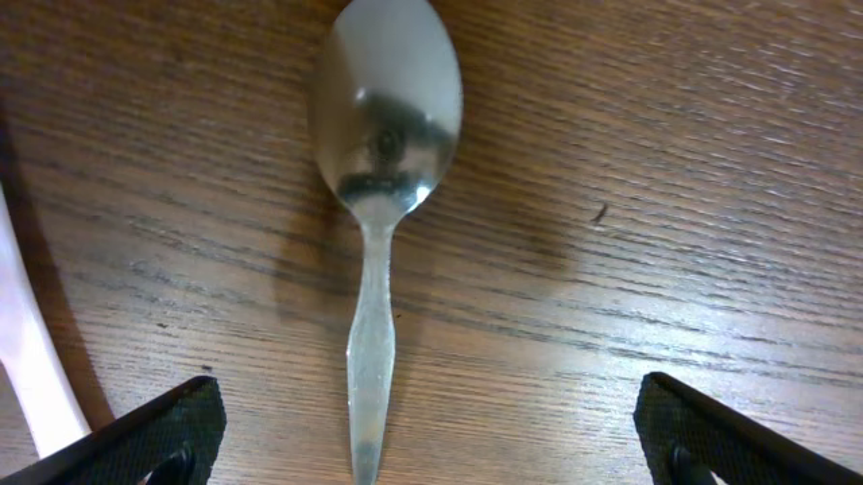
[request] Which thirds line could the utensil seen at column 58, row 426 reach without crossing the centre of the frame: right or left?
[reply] left
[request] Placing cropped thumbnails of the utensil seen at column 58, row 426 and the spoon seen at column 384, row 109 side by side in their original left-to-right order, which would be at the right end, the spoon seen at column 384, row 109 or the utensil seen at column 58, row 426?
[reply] the spoon
